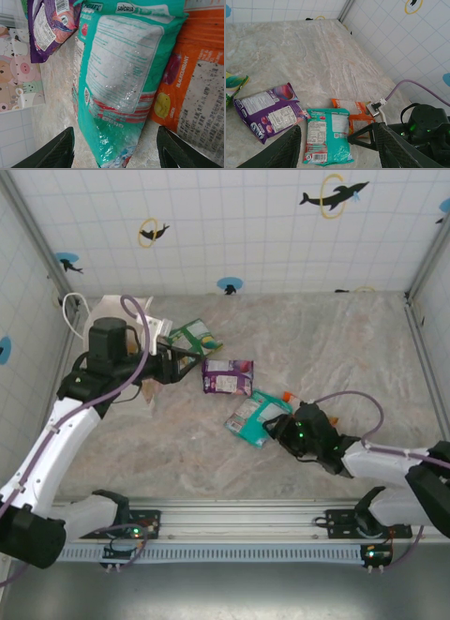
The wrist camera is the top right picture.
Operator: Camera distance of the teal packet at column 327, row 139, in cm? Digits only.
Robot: 36.5
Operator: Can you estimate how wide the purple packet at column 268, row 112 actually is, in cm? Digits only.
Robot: 14.2
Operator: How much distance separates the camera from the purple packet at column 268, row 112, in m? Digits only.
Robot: 0.325
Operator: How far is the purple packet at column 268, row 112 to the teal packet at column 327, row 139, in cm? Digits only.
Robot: 16.6
